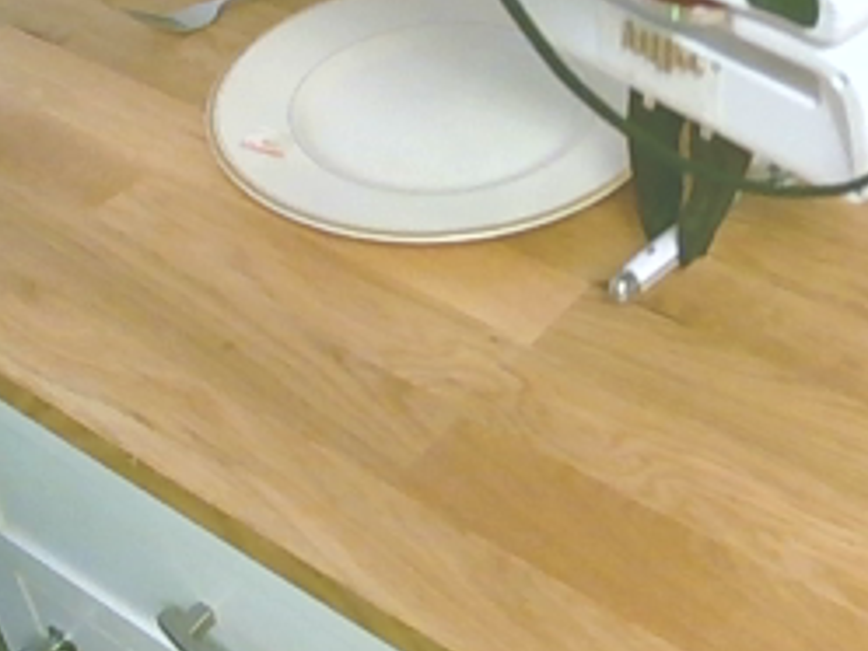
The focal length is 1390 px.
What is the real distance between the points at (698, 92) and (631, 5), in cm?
4.5
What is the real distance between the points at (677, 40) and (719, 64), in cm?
2.1
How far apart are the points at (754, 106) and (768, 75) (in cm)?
1.8
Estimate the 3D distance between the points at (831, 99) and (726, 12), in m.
0.053
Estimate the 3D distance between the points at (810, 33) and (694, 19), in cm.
6.6
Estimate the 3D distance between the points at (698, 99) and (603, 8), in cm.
5.6
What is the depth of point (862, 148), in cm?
51.6
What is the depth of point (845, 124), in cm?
51.9
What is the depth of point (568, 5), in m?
0.594
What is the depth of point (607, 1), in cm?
57.6
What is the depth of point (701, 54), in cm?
55.3
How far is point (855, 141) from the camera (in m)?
0.518
